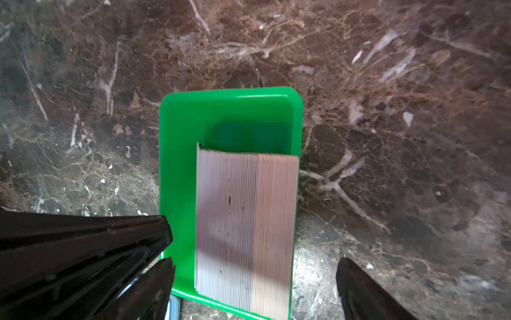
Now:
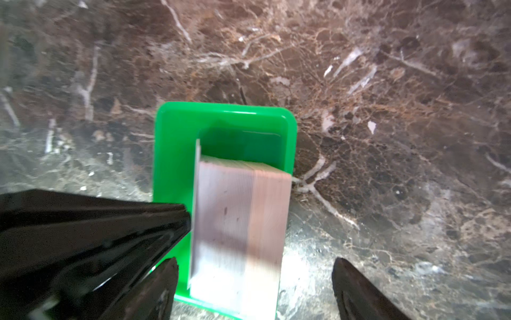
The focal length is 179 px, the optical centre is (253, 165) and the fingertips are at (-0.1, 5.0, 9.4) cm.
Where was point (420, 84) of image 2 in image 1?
[470, 68]
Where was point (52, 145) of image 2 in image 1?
[75, 138]
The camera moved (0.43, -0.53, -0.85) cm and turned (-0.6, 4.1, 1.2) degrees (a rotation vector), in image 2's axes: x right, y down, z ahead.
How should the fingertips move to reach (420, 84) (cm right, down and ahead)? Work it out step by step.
Match in image 1: (470, 68)
Lens distortion: small
With the camera's turn undone = (470, 68) rotated by (0.6, -4.1, -1.2) degrees = (440, 69)
Parallax in x = 440 - 420 = 20 px
Pixels from centre = 440 - 253 = 187 px
Depth = (focal length × move right - pixels from centre × move ahead) / parallax = (179 × 0.43 - 187 × (-0.85)) / 20 = (76.97 - (-158.95)) / 20 = 235.92 / 20 = 11.8 cm
Right of the camera ≈ 11.0 cm
Down from the camera ≈ -5.1 cm
Offset = (right, down, depth) - fingertips = (11.0, -5.1, 11.8) - (-0.1, 5.0, 9.4) = (11.1, -10.1, 2.4) cm
Between the fingers? no
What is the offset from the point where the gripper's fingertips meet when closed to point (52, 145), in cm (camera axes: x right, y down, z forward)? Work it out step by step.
Match in image 1: (75, 138)
Lens distortion: small
With the camera's turn undone = (75, 138) rotated by (0.6, -4.1, -1.2) degrees = (47, 138)
Parallax in y = 138 - 145 = -7 px, too small to triangulate
Depth by eye ≈ 20.3 cm
Right of the camera ≈ -23.0 cm
Down from the camera ≈ -2.3 cm
Offset = (right, down, depth) - fingertips = (-23.0, -2.3, 20.3) - (-0.1, 5.0, 9.4) = (-22.9, -7.3, 10.9) cm
Between the fingers? no
